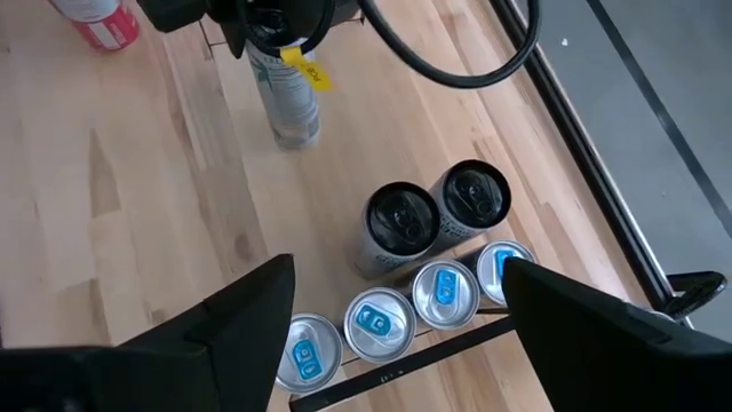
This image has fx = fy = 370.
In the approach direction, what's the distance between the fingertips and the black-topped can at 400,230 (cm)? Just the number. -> 14.4
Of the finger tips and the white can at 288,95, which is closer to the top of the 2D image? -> the white can at 288,95
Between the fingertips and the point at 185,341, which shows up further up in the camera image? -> the fingertips
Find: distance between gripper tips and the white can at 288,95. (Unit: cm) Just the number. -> 27.2
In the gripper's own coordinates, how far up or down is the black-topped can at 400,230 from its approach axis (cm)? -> down by 5.3
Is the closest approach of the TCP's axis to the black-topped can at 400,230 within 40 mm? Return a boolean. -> false
